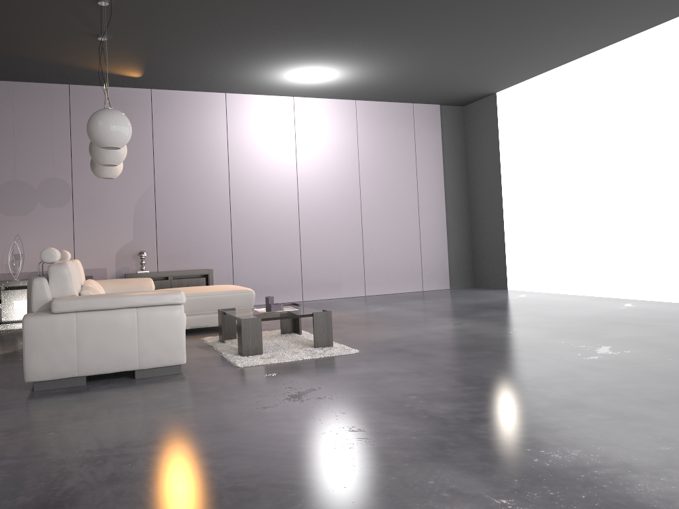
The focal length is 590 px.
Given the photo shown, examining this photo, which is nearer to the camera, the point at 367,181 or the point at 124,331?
the point at 124,331

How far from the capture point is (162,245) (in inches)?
308

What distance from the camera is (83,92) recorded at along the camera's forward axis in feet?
24.8

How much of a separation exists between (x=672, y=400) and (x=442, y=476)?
139 centimetres

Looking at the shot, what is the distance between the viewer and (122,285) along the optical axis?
5.94m

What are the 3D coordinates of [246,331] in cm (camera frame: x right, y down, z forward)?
(-67, 76, 422)

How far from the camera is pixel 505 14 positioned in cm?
584

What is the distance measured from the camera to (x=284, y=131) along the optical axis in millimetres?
8542

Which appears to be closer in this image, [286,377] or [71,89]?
[286,377]

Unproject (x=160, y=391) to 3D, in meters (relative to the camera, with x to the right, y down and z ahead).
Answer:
(-1.02, 0.94, 3.33)

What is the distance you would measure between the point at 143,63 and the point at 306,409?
5323 millimetres

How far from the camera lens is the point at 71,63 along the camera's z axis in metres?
6.68

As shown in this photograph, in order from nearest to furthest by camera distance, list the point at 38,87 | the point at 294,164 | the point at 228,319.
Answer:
the point at 228,319
the point at 38,87
the point at 294,164

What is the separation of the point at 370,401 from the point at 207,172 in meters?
5.79

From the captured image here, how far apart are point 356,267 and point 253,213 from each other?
1768 millimetres

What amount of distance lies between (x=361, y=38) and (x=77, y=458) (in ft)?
16.9

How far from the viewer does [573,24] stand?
6.23 meters

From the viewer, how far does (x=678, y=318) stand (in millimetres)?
5143

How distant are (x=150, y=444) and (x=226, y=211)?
593 cm

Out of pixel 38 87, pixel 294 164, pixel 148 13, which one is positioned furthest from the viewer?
pixel 294 164

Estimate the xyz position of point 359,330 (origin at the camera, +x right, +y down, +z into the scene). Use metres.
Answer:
(0.18, 0.96, 5.35)

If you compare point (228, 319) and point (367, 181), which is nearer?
point (228, 319)

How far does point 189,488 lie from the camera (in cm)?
193
